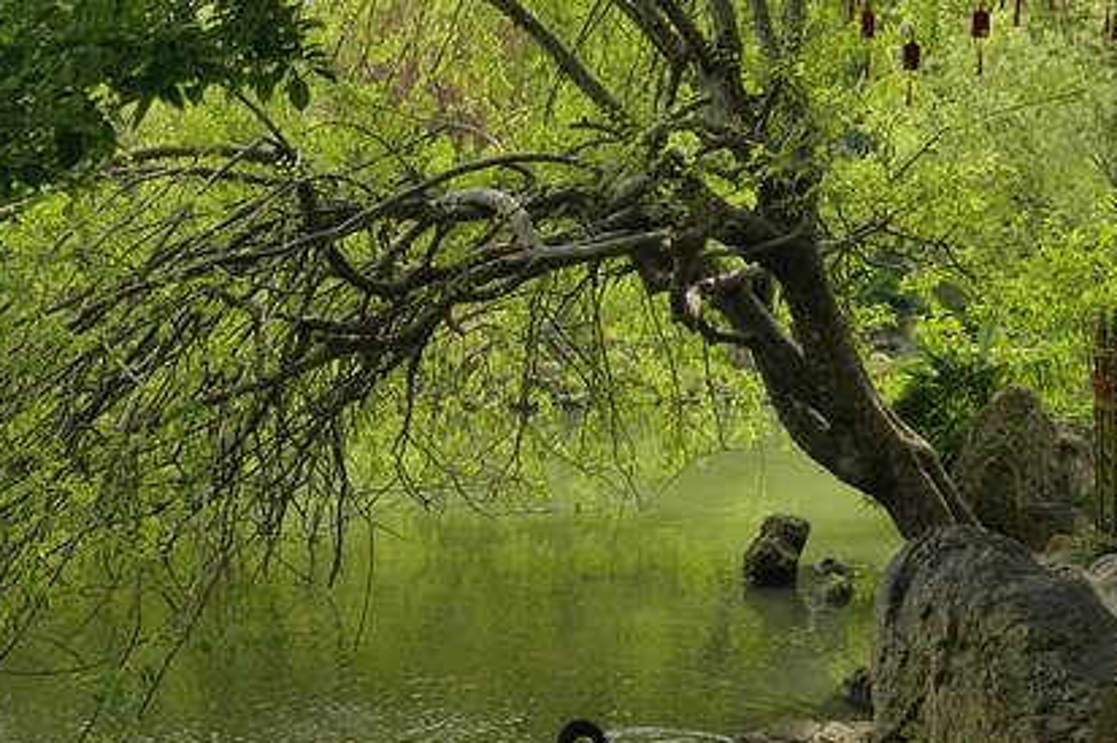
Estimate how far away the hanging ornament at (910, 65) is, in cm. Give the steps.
Endpoints: (909, 27), (909, 105)
Actual size ~ 26.0 cm
Size in pixels = 105 - 27 = 78 px
Focal length ~ 1610 px
Depth = focal length * actual size / size in pixels = 1610 * 26.0 / 78 = 536.7 cm
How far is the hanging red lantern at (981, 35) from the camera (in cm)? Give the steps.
Endpoints: (980, 5), (980, 74)
Actual size ~ 22.0 cm
Size in pixels = 74 - 5 = 69 px
Depth = focal length * actual size / size in pixels = 1610 * 22.0 / 69 = 513.3 cm
